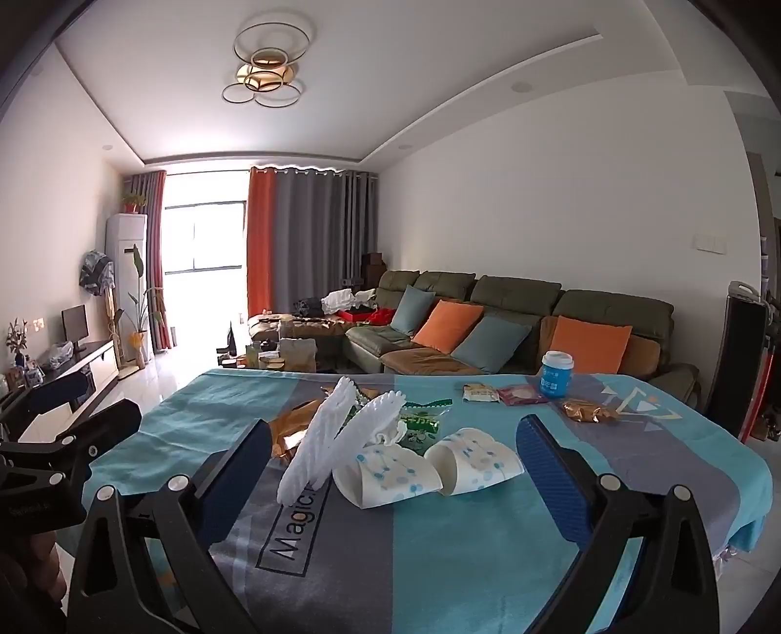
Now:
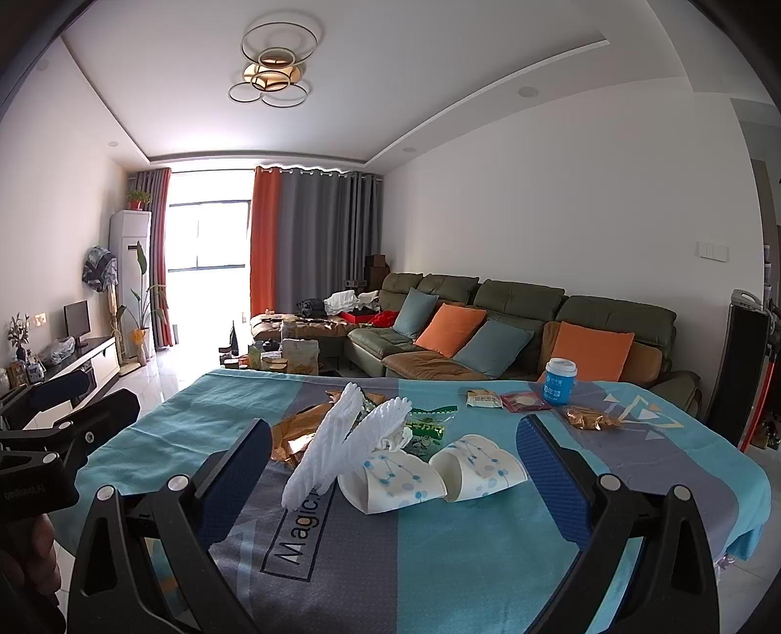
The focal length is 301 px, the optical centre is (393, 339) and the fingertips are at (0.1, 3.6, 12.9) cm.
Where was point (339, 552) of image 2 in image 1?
[335, 546]
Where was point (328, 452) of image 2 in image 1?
[321, 446]
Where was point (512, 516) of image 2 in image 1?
[509, 509]
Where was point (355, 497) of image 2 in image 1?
[350, 492]
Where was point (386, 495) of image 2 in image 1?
[381, 489]
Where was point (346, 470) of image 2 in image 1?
[340, 464]
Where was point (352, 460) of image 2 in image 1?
[345, 454]
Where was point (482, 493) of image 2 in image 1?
[477, 486]
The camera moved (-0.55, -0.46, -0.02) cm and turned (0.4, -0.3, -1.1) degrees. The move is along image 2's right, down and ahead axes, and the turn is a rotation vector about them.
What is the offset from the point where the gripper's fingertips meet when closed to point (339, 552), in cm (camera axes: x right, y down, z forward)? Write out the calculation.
Match in image 1: (335, 546)
Lens distortion: too large to triangulate
Depth ≈ 18.7 cm
Right of the camera ≈ -4.1 cm
Down from the camera ≈ 16.5 cm
Offset = (right, down, depth) − fingertips = (-4.1, 16.5, 18.7) − (0.1, 3.6, 12.9) = (-4.2, 12.9, 5.8) cm
Is that point where the fingertips would close? no
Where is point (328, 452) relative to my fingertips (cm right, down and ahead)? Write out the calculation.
Match in image 1: (321, 446)
Lens distortion: small
Corrected for the turn = (321, 446) rotated by (-0.4, 0.3, 1.1) degrees = (320, 447)
Parallax in x = 320 − 328 = -8 px, too small to triangulate
Depth ≈ 23.4 cm
Right of the camera ≈ -5.4 cm
Down from the camera ≈ 9.5 cm
Offset = (right, down, depth) − fingertips = (-5.4, 9.5, 23.4) − (0.1, 3.6, 12.9) = (-5.5, 5.9, 10.5) cm
Is that point where the fingertips would close? no
